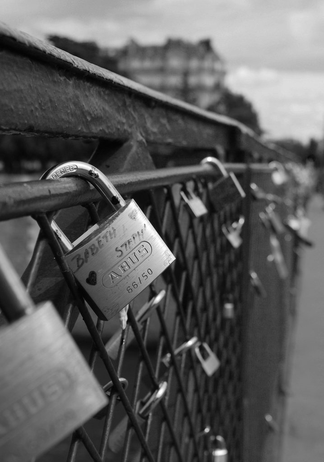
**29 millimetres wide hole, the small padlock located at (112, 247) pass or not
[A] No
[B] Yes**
A

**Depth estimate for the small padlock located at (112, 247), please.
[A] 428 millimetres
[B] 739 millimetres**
A

